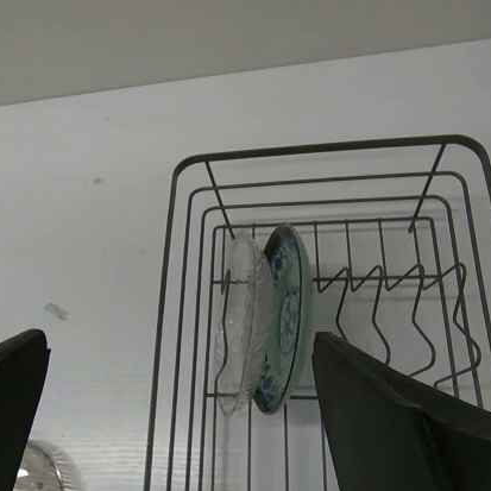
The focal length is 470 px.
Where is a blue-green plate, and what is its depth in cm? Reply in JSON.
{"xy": [287, 357], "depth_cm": 32.1}
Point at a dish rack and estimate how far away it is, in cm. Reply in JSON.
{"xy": [397, 216], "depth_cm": 46.4}
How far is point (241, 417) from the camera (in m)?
0.420
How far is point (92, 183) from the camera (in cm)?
56.2
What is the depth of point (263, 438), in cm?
40.9
